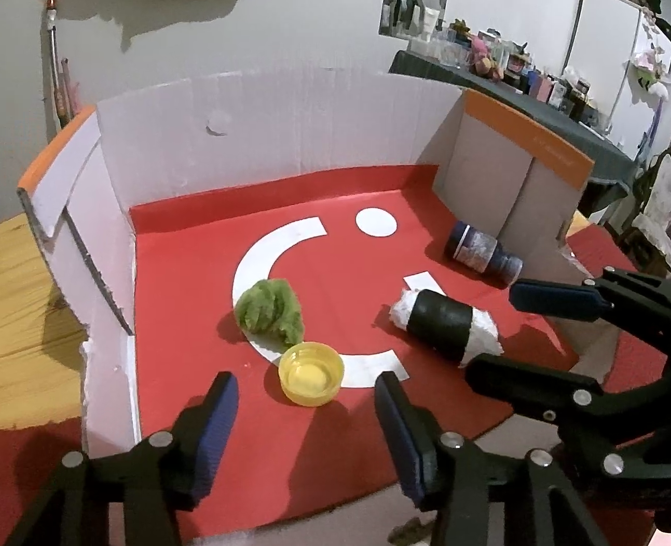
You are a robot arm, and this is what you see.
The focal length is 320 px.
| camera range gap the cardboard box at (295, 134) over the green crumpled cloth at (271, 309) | 0.06 metres |
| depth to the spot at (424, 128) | 0.24 metres |
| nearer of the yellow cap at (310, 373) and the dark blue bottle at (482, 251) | The yellow cap |
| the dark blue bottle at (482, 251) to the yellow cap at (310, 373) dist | 0.14 metres |
